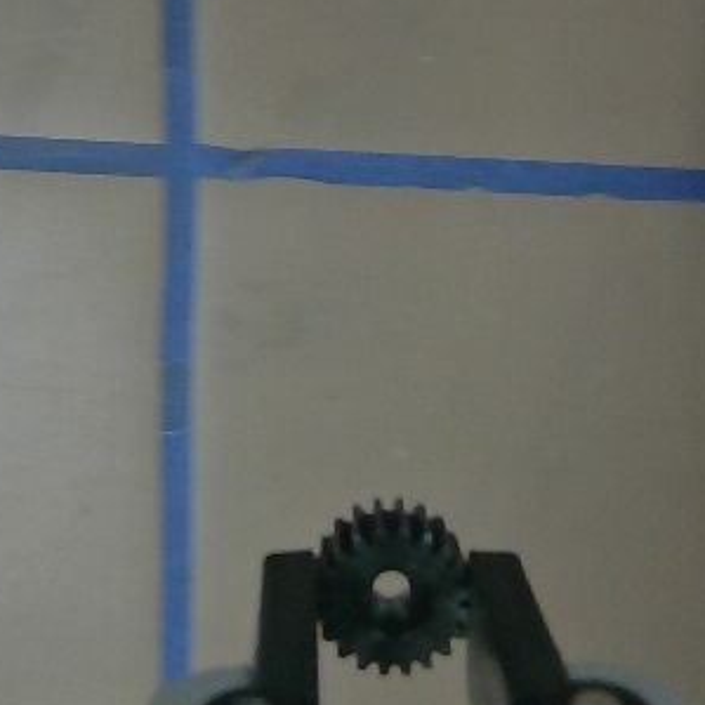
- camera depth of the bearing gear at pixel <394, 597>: 154 millimeters.
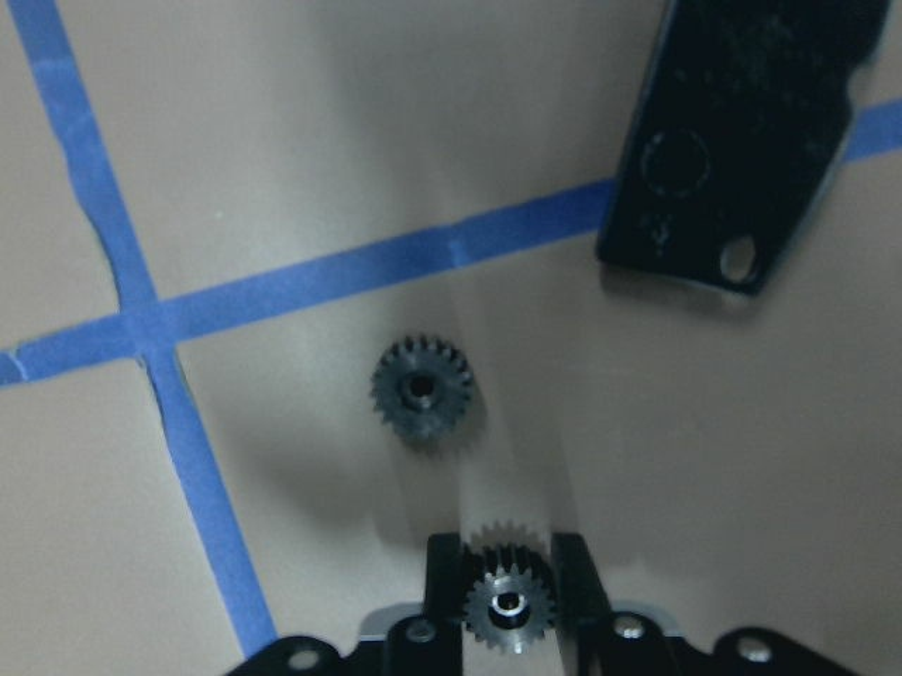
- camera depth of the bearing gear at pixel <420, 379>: 140 millimeters.
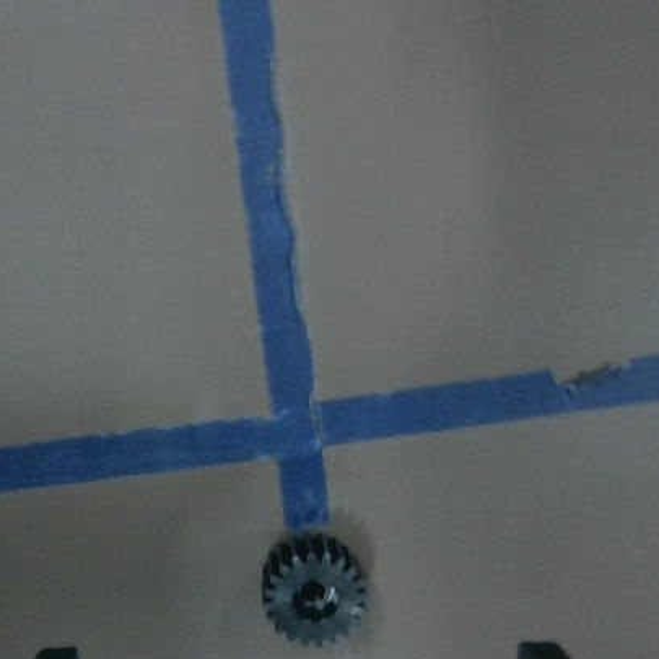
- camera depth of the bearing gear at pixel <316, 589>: 163 millimeters.
